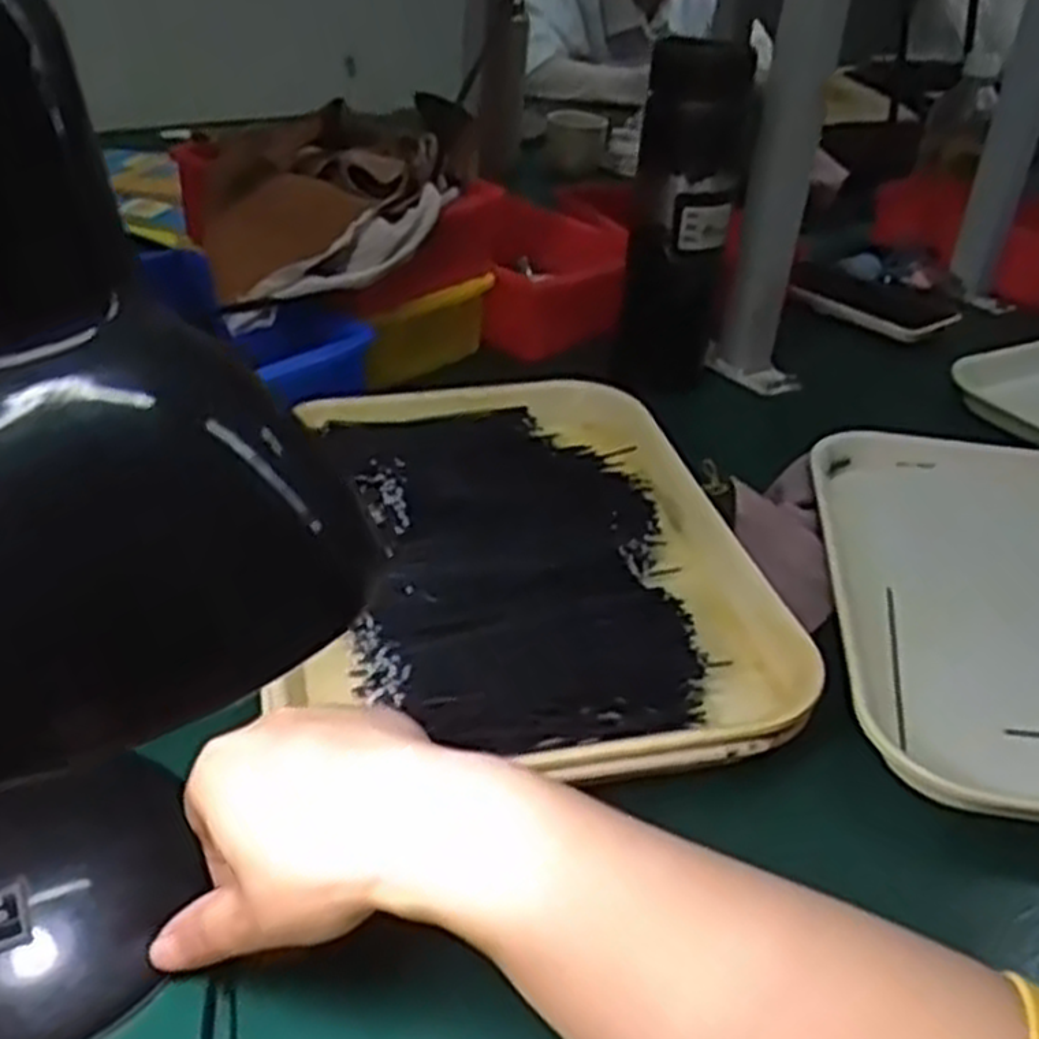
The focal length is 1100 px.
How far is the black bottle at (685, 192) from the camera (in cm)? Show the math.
Endpoints: (710, 38), (654, 389)
True size ~ 23.6 cm
Size in pixels = sqrt((710 - 654)**2 + (389 - 38)**2) = 355 px
Depth = focal length * true size / size in pixels = 1100 * 23.6 / 355 = 73.1 cm
